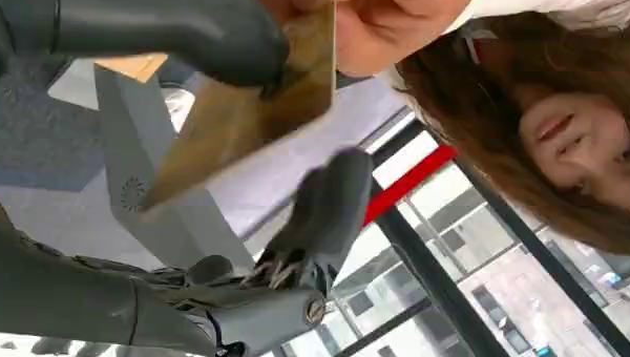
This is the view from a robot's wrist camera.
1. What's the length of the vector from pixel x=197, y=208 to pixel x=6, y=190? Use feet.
~2.7 feet.
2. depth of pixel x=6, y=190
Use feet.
~5.1 feet.
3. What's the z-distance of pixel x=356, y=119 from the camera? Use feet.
~10.6 feet.
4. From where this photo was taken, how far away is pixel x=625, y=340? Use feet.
~8.9 feet.
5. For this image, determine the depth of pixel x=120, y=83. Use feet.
~4.6 feet.
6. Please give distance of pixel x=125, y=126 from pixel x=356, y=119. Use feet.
~6.9 feet.
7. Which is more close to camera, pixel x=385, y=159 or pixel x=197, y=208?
Pixel x=197, y=208.
